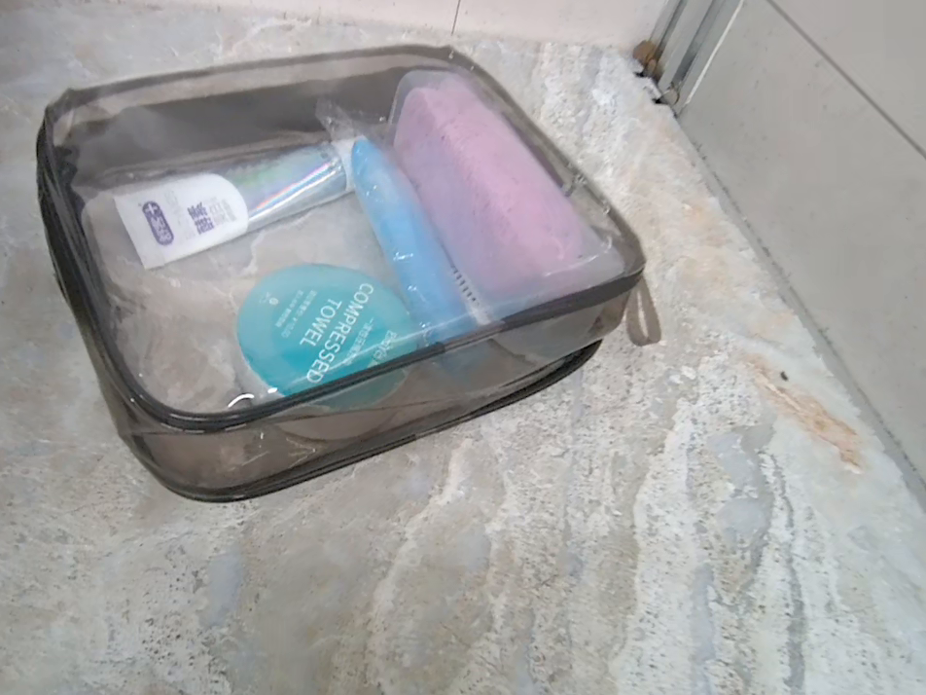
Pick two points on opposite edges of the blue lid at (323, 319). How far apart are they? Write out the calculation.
True size ≈ 5.9 cm
Opposite edges: (241, 347), (395, 295)
Apparent size = sqrt((395 - 241)^2 + (347 - 295)^2) = 163 px
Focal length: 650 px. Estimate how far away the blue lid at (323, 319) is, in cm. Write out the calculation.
Depth = focal length * true size / apparent size = 650 * 5.9 / 163 = 23.5 cm
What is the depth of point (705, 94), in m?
0.432
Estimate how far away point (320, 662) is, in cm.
17.7
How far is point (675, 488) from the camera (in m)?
0.232
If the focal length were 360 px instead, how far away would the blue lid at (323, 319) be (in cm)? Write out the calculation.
Depth = focal length * true size / apparent size = 360 * 5.9 / 163 = 13.0 cm
